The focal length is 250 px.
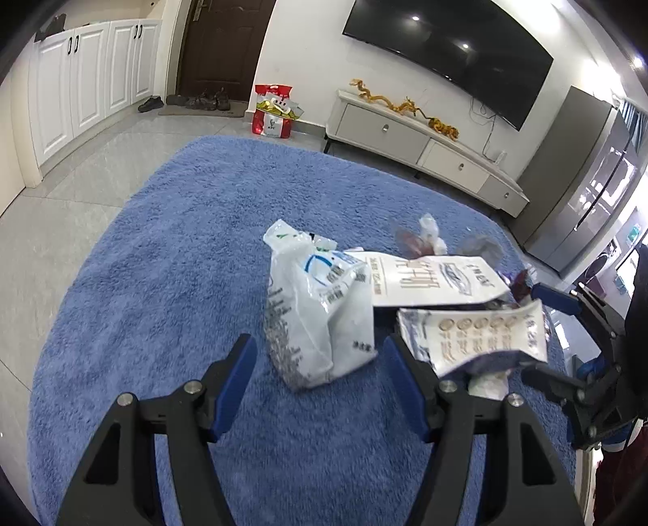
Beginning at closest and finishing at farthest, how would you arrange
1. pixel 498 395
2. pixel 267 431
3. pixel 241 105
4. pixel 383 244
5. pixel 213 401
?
pixel 213 401 → pixel 267 431 → pixel 498 395 → pixel 383 244 → pixel 241 105

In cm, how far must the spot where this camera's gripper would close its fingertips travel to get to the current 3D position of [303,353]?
1.5

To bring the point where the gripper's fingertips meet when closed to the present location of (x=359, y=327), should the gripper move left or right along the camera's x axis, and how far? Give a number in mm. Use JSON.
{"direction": "right", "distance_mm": 23}

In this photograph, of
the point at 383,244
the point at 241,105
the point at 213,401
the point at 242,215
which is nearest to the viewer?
the point at 213,401

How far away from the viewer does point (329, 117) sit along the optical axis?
1517 mm

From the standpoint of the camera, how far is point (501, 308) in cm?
14.6

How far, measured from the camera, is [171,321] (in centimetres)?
14.1

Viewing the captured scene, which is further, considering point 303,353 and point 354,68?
point 354,68

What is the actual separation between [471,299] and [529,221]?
228.9cm

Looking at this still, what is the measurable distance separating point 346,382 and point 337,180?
24.6cm

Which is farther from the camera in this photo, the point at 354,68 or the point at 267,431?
the point at 354,68

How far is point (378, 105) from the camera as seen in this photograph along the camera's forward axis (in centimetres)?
129.9

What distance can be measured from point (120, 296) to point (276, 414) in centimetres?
13.6

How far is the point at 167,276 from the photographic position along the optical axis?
0.523 ft

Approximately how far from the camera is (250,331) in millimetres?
156

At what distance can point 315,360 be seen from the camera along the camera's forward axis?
134 mm

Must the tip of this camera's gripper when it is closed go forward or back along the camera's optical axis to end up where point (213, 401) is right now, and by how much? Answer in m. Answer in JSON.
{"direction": "back", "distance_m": 0.063}

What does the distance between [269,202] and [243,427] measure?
7.93 inches

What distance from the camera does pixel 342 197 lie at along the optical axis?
0.283 m

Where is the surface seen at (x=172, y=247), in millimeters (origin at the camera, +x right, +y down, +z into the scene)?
(-120, -20, 176)

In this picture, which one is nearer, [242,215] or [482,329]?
[482,329]

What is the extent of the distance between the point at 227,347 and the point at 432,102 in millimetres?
1944

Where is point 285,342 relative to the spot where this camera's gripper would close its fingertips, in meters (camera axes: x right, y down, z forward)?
(-0.020, 0.006, 0.008)

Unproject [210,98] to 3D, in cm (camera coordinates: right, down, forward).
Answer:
(-93.7, -148.6, 159.2)

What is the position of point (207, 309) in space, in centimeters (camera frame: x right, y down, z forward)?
(-7.6, 2.5, 15.5)

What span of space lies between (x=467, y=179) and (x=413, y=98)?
713 millimetres

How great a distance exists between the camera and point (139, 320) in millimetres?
133
